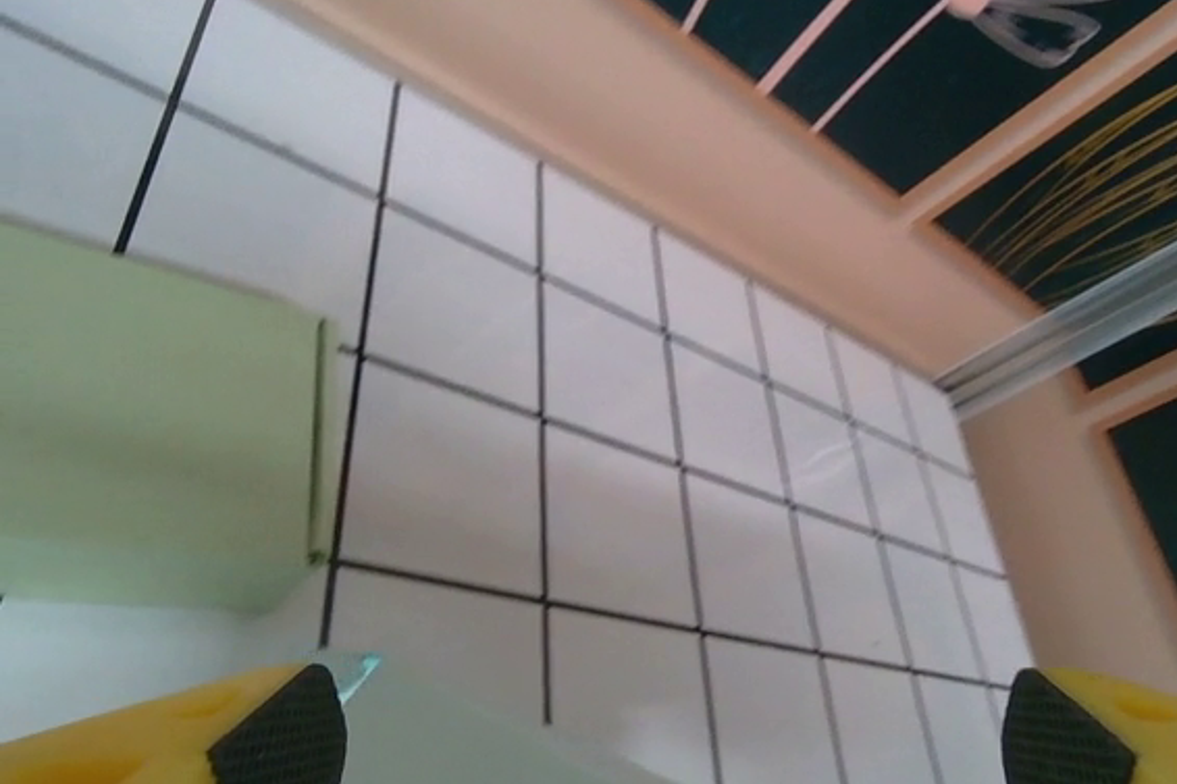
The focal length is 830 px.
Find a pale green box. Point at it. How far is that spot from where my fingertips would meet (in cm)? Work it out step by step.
Where the fingertips would meet: pixel (673, 705), depth ≈ 9.4 cm
Pale green box: pixel (169, 427), depth ≈ 26.1 cm
Ahead = object depth − fingertip depth = 26.1 − 9.4 = 16.7 cm
Right of the fingertips ≈ -15.9 cm
Down from the fingertips ≈ -2.7 cm
Total distance = √(ahead² + right² + down²) = √(16.7² + (-15.9)² + (-2.7)²) = 23.2 cm
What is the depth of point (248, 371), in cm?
28.8
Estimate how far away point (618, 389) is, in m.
0.486
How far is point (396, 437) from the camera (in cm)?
36.5
